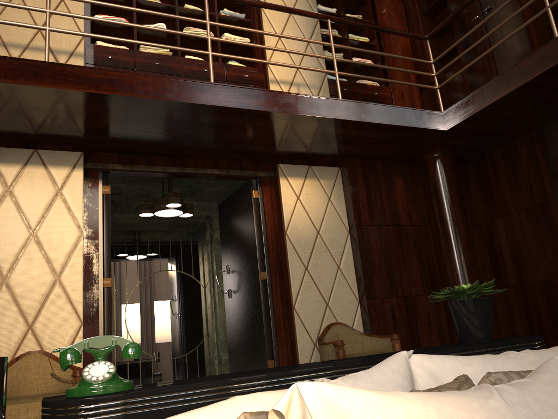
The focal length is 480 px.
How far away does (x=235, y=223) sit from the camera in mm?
4297

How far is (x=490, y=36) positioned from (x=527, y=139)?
3.17ft

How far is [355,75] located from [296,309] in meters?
1.84

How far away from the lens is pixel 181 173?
3777 millimetres

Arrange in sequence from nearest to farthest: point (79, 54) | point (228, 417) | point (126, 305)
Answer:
point (228, 417), point (79, 54), point (126, 305)

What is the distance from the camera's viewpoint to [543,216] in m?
3.95

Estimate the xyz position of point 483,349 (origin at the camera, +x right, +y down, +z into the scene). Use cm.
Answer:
(63, 43, 148)

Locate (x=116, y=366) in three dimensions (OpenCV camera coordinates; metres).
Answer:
(-1.63, 1.57, 4.84)

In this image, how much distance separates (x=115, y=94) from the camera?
111 inches

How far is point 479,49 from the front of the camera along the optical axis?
4.33 m

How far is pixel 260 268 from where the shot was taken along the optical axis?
12.7 feet

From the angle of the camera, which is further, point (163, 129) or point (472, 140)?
point (472, 140)

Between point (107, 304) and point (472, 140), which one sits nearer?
point (107, 304)

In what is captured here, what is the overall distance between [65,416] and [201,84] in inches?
94.0

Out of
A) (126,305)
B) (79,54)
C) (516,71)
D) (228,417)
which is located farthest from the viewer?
(126,305)

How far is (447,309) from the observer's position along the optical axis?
3953mm

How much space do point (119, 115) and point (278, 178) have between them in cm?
142

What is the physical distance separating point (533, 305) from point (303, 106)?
2545 mm

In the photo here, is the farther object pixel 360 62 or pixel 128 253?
pixel 128 253

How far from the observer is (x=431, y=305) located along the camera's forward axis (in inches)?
162

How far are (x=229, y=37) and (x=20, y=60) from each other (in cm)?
208

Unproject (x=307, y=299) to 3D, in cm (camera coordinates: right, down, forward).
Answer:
(22, 70, 376)

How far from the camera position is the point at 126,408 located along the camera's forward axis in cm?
104
